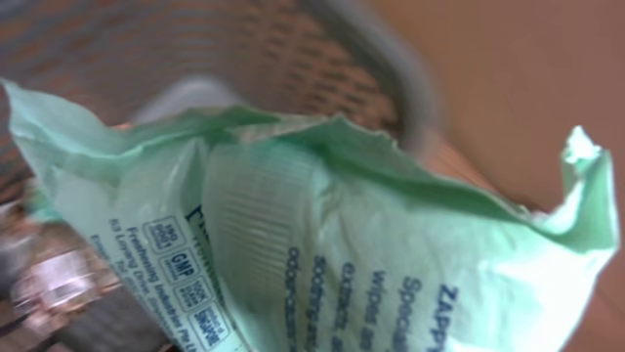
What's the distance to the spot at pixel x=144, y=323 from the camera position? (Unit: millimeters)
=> 382 mm
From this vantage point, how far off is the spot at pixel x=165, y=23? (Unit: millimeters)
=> 338 mm
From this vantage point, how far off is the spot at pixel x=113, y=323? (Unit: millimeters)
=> 373 mm
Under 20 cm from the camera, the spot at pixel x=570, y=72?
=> nope
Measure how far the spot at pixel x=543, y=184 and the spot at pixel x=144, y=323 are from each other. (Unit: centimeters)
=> 66.5 cm
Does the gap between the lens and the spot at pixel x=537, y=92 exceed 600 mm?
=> nope
